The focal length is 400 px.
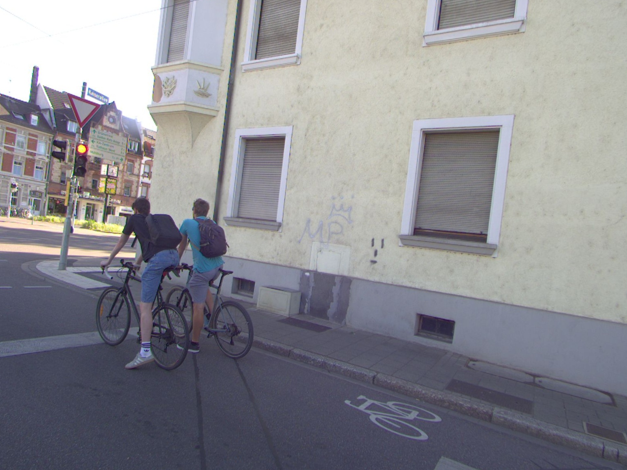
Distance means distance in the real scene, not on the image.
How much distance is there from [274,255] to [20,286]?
4.88 m

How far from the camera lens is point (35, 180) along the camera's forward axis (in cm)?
5235

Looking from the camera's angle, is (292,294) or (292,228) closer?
(292,294)

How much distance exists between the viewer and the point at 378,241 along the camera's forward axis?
7.09 meters

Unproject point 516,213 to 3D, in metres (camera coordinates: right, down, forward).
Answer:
(3.03, -0.31, 6.04)

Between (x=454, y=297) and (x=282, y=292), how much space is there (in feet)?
9.85

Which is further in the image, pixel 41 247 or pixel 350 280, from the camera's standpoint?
pixel 41 247

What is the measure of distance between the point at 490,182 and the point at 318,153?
3.13 metres

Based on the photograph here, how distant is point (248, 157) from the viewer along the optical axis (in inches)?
351

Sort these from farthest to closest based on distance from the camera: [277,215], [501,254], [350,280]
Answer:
[277,215], [350,280], [501,254]

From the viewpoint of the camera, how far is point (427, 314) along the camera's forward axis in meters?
6.50

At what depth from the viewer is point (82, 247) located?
17333 mm

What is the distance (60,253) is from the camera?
14173 mm

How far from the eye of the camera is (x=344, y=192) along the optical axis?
7.48 m

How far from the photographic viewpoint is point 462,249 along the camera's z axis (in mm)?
6287

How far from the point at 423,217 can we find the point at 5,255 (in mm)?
11946

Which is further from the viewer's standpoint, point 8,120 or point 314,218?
point 8,120

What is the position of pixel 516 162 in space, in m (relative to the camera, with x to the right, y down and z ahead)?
(3.06, -1.04, 6.11)

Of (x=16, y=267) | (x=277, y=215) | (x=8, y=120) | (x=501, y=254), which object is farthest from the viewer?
(x=8, y=120)

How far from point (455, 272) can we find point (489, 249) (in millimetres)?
641

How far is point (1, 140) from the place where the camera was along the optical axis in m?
49.1

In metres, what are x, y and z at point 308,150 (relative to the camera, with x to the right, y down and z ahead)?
(-0.09, -1.61, 7.93)

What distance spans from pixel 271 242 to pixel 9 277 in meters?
5.60
